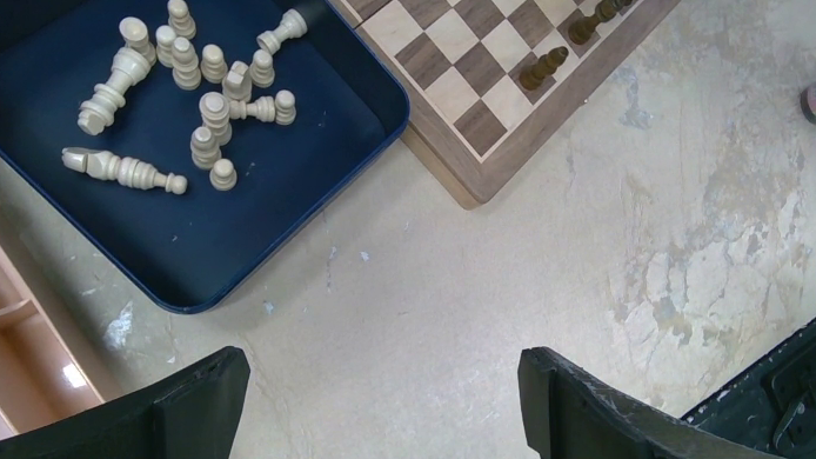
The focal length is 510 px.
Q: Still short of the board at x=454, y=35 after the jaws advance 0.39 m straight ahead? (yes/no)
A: no
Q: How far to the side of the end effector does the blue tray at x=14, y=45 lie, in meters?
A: 0.219 m to the left
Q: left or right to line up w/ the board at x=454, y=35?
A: right
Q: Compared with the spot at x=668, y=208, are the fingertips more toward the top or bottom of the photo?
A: bottom
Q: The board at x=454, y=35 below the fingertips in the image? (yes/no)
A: no
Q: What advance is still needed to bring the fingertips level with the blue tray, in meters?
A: ~0.205 m
